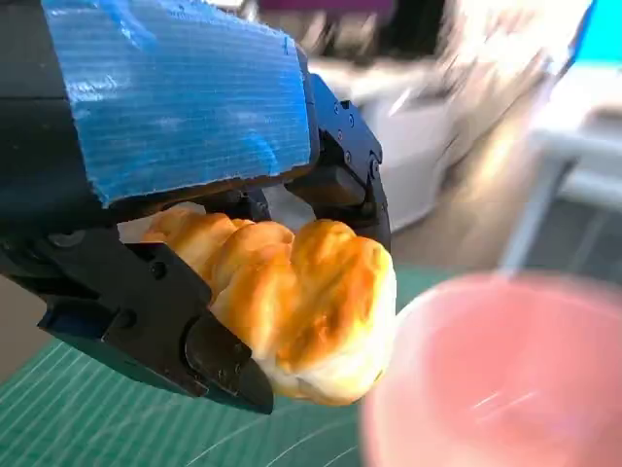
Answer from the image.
camera depth of the spot at pixel (321, 424): 23.6 centimeters
viewer distance to the spot at pixel (518, 334): 21.9 centimeters
greater camera distance (the spot at pixel (37, 377), the spot at pixel (410, 272)): the spot at pixel (410, 272)
